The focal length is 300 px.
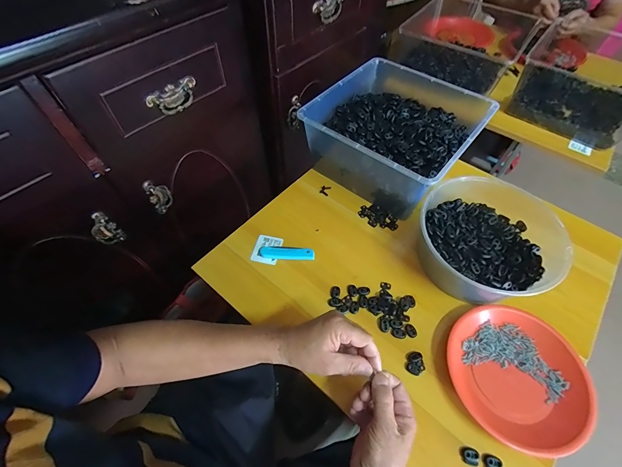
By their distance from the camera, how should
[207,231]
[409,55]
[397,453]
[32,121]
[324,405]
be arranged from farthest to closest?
[409,55], [324,405], [207,231], [32,121], [397,453]

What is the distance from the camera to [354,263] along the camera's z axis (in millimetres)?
567

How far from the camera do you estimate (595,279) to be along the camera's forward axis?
0.537m

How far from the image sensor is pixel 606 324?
3.940 ft

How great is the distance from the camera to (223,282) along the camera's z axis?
0.538m

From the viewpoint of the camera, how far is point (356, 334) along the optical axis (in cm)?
37.9

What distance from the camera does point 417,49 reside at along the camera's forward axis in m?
0.941

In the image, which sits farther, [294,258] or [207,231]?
[207,231]

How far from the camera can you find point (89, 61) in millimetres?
380

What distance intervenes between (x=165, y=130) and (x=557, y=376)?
73.3 centimetres

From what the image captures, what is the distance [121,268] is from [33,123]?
36.7cm

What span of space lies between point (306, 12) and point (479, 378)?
2.279 feet

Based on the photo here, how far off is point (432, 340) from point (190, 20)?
0.609m

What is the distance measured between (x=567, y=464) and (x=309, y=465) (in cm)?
95.6

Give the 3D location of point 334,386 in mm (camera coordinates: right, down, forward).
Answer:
(35, 224, 445)

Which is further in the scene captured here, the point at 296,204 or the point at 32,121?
the point at 296,204

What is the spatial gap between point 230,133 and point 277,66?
0.533ft

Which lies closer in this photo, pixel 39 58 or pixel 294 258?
pixel 39 58

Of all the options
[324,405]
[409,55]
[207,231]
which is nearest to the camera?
[207,231]

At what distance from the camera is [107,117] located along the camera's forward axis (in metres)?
0.444

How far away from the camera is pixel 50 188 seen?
45.0 centimetres

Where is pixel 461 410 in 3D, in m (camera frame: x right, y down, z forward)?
(0.214, 0.252, 0.431)

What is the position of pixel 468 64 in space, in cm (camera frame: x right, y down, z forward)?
(46.7, -50.3, 90.3)
